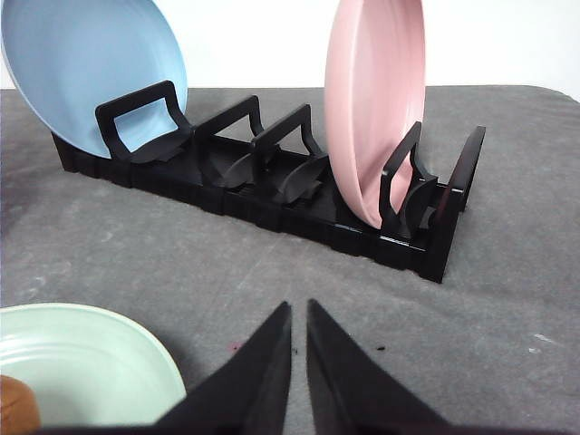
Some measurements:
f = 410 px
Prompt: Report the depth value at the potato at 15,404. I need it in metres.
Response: 0.175 m or so.

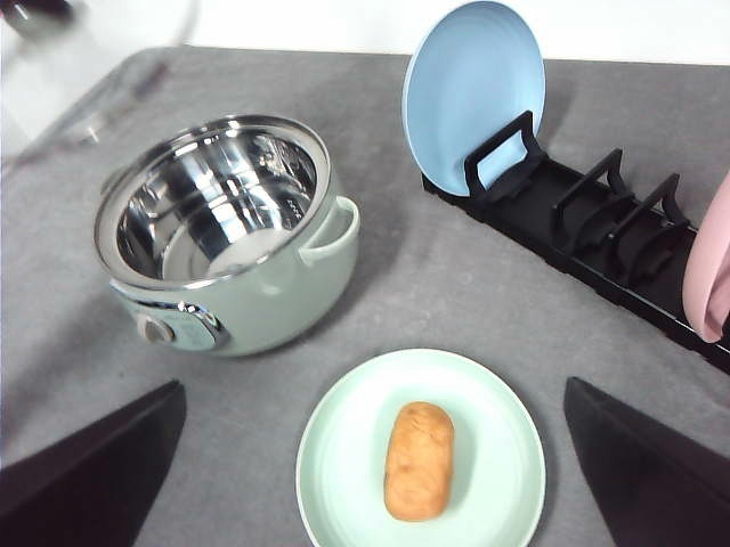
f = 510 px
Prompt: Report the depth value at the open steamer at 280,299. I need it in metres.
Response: 0.466 m or so.

